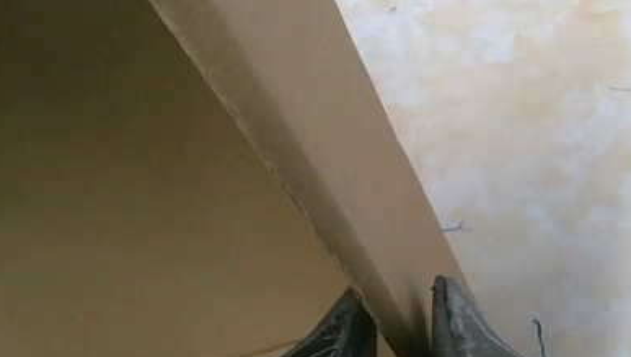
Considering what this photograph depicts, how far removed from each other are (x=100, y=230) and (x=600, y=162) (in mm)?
156

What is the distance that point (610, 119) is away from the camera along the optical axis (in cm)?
23.4

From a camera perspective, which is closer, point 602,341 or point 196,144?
point 196,144

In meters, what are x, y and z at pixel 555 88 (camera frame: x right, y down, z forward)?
(0.088, -0.033, 0.248)

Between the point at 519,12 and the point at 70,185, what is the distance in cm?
18.0

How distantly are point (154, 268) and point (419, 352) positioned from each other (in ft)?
0.296

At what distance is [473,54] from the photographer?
0.885ft

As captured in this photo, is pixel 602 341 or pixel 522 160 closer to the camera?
pixel 602 341

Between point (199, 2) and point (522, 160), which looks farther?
point (522, 160)

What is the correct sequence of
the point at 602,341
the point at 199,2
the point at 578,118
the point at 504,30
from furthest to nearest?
the point at 504,30, the point at 578,118, the point at 602,341, the point at 199,2

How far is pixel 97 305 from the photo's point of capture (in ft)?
0.679

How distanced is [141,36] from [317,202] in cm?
5.7

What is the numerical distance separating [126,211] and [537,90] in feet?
0.494

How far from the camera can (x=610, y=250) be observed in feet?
0.697

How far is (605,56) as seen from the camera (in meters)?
0.247

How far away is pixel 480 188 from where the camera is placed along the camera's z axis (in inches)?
9.50

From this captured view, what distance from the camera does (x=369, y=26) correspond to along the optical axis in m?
0.297

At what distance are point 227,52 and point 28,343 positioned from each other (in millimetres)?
156

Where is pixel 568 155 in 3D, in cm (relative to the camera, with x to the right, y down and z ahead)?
(8.7, -0.8, 23.4)

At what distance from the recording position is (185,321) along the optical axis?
8.33 inches

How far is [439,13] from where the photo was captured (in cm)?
28.6

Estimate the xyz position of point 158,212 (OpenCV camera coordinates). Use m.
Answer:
(-0.038, 0.009, 0.181)

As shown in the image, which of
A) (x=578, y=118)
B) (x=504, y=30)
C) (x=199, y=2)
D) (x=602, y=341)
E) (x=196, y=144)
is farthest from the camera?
(x=504, y=30)
